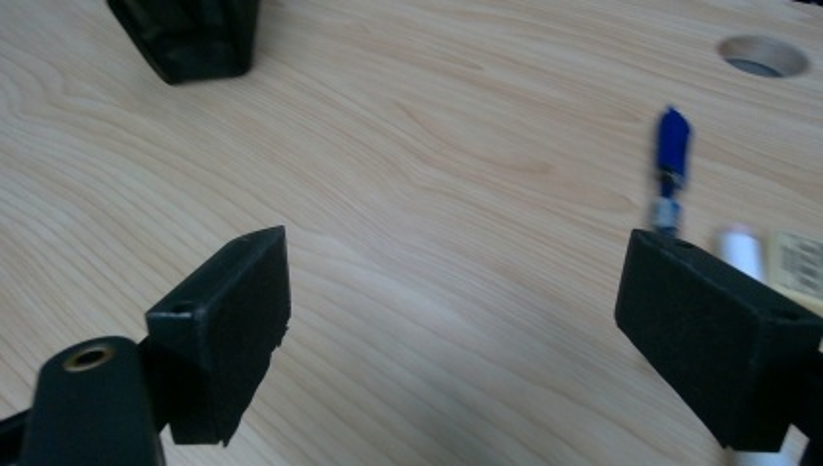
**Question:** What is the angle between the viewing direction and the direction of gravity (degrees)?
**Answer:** 37 deg.

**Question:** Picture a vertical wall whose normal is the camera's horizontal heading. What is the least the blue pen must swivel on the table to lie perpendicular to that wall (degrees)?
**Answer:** 26 deg.

